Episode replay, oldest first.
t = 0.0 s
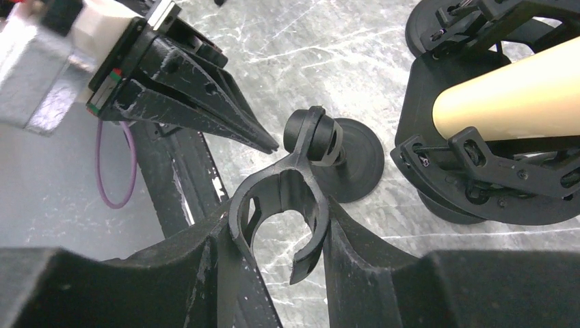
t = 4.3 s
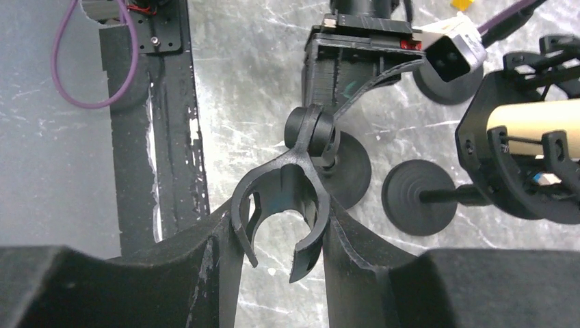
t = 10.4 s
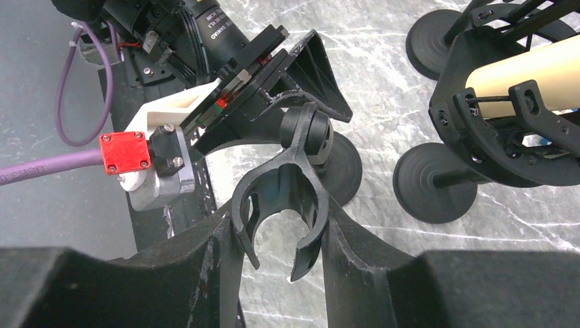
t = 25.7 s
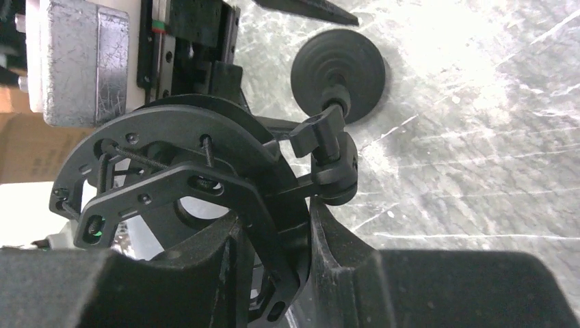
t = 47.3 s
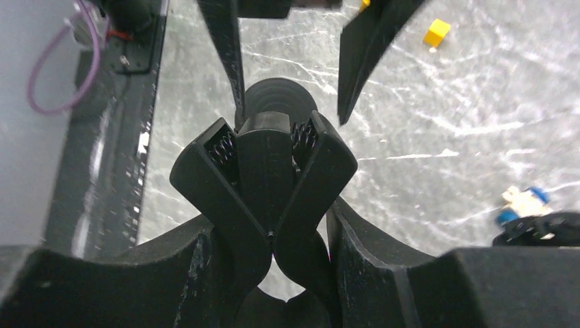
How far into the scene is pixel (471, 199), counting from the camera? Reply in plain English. That's 387 millimeters.
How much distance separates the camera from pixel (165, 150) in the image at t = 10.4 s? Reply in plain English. Somewhere near 153 millimeters.
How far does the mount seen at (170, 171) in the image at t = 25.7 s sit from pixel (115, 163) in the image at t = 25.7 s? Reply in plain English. Estimated: 27 millimeters.
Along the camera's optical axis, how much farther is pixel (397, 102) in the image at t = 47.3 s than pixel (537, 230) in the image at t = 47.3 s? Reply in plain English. Roughly 258 millimeters farther from the camera.
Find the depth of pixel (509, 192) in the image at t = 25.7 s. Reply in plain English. Somewhere near 278 millimeters.
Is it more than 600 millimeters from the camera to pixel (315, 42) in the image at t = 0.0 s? Nope
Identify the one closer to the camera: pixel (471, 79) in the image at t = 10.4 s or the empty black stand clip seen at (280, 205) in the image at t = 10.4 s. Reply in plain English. I'd say the empty black stand clip seen at (280, 205) in the image at t = 10.4 s.
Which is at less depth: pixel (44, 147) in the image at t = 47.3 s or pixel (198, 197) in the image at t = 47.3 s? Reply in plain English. Closer: pixel (198, 197) in the image at t = 47.3 s
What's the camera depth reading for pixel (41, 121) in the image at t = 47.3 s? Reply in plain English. The depth is 429 millimeters.
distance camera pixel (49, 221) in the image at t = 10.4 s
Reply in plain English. 419 millimeters or so.
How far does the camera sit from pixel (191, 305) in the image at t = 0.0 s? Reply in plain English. About 64 millimeters from the camera.
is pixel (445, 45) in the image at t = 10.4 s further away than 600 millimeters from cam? Nope
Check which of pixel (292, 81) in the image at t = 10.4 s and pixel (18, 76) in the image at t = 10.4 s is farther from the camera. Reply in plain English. Pixel (18, 76) in the image at t = 10.4 s.
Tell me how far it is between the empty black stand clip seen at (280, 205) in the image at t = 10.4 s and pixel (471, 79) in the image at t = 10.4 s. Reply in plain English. 136 millimeters
